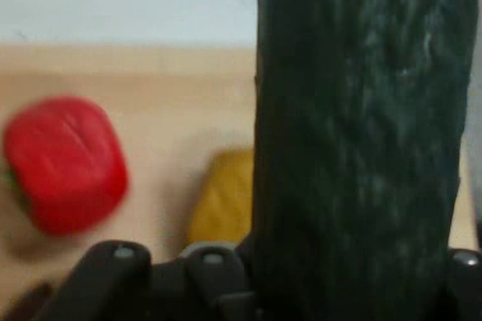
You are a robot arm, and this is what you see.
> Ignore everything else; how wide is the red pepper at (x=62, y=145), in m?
0.058 m.
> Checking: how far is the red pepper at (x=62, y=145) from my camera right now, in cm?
41.3 cm.
